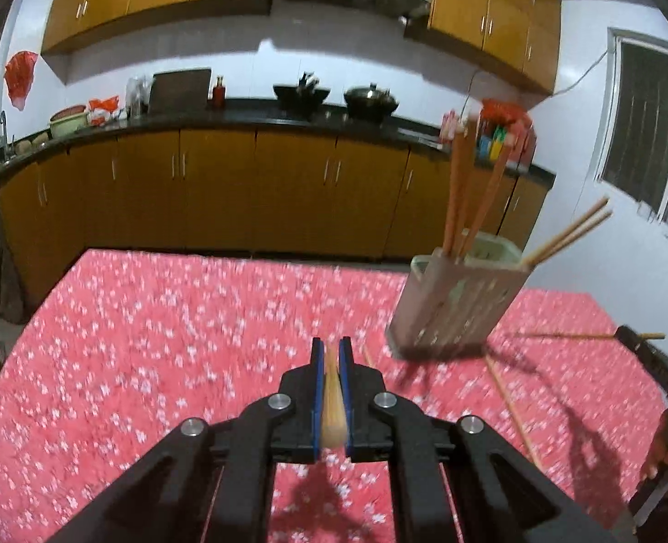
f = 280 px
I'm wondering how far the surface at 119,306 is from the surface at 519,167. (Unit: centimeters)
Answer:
227.5 cm
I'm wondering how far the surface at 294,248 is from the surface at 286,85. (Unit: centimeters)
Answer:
88.7 cm
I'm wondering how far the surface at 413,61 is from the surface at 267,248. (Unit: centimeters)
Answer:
158.5 cm
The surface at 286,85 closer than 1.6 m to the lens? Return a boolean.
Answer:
true
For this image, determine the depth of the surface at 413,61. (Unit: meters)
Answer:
1.465 m
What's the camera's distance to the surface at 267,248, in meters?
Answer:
1.506 m
